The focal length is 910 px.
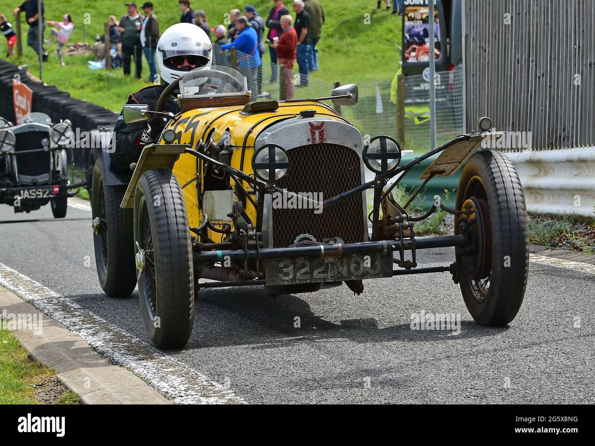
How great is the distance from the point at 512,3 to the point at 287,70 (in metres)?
6.97

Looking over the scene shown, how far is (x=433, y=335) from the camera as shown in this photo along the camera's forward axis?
203 inches

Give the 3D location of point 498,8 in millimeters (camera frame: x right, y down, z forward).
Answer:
(2344, -2504, 10601)

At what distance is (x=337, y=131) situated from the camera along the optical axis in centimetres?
539

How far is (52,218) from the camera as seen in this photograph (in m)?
14.1

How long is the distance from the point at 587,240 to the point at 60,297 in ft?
15.1

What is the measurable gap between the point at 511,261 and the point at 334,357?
3.72 ft

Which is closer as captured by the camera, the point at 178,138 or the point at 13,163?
the point at 178,138

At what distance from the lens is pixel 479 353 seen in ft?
15.4

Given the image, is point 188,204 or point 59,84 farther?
point 59,84

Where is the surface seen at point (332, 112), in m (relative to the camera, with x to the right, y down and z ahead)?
(0.23, -0.73, 6.01)

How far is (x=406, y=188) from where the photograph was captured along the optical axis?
36.6 ft

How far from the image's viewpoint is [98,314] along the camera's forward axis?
637 centimetres

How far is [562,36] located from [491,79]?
141cm

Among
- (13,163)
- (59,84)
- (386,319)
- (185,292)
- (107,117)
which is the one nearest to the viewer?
(185,292)

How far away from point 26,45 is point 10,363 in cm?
3234

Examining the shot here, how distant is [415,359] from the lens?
4.62 meters

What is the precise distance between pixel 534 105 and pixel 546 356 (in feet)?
18.9

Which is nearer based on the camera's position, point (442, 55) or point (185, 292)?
point (185, 292)

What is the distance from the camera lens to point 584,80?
9.06 meters

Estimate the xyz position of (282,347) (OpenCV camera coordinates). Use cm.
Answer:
(-8, 69, 501)

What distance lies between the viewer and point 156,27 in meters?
22.3
